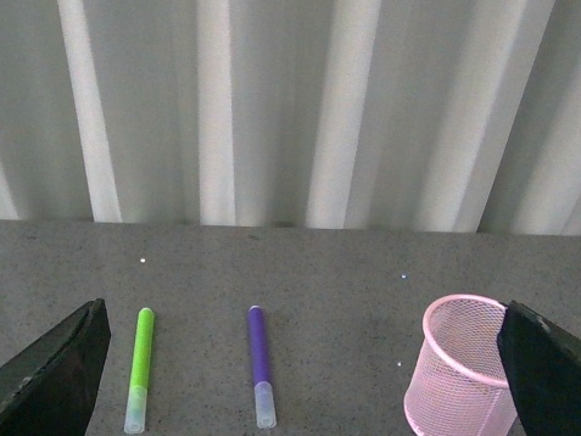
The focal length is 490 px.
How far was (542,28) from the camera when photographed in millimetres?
546

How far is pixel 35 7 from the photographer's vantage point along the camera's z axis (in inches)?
20.52

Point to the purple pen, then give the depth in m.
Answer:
(260,363), 0.439 m

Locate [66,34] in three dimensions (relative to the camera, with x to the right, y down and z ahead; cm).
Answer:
(-23.7, -19.4, 49.6)

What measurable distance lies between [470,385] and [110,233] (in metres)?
0.460

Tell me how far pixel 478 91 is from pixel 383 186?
0.169 metres

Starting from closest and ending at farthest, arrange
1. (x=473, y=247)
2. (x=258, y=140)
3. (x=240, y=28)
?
(x=240, y=28) → (x=258, y=140) → (x=473, y=247)

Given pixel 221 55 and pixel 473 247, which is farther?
pixel 473 247

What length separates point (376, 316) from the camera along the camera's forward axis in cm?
52.3

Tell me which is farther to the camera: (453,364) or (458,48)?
(458,48)

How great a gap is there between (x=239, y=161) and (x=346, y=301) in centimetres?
21.1

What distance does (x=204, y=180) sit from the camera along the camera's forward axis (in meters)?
0.630

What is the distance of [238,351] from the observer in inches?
18.20

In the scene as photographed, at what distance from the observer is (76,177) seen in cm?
63.7

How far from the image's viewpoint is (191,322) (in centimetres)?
49.0

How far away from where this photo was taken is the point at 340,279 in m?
0.573

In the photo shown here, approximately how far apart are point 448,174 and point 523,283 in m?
0.160

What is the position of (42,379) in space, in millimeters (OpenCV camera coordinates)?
(-38, 25, 71)
